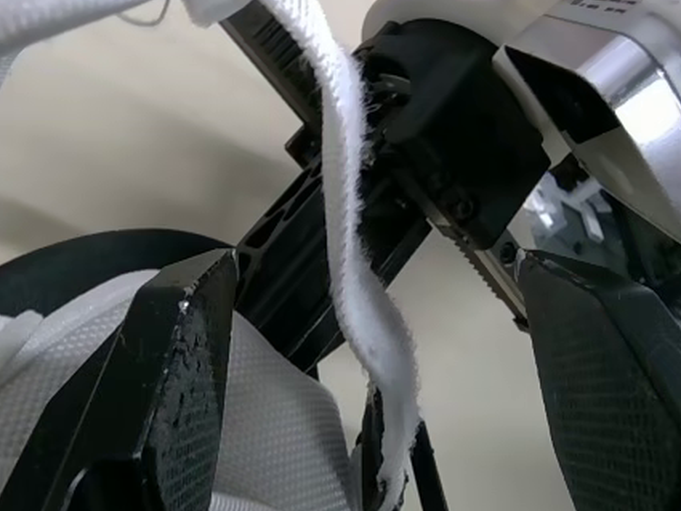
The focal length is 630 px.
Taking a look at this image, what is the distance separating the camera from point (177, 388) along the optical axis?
6.9 centimetres

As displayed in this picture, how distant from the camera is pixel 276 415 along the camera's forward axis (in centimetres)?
11.3

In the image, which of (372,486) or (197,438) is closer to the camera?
(197,438)

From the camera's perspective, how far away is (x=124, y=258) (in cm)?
14.8

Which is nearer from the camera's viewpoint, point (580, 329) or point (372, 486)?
point (580, 329)

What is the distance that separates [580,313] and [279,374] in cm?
5.7

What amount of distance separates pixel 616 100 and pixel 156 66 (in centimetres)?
18.8

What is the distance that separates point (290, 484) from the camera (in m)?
0.11

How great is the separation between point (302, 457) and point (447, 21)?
100 mm

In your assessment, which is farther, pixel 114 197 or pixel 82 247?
pixel 114 197

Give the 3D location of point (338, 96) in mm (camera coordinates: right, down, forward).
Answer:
(0, -21, 82)

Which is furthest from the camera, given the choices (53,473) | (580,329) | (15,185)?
(15,185)

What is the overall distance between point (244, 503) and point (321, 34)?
0.231ft

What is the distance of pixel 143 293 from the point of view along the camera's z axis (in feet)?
0.26

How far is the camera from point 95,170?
0.19 meters

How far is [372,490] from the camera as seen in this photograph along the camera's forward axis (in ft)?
0.38

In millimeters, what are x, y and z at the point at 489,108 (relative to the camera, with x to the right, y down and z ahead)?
(32, -32, 134)

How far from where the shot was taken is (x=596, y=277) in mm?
90

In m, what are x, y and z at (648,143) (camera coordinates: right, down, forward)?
(0.047, -0.017, 0.096)

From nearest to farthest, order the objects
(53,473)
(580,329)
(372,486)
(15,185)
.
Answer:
(53,473), (580,329), (372,486), (15,185)

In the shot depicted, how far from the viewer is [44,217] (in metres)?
0.17
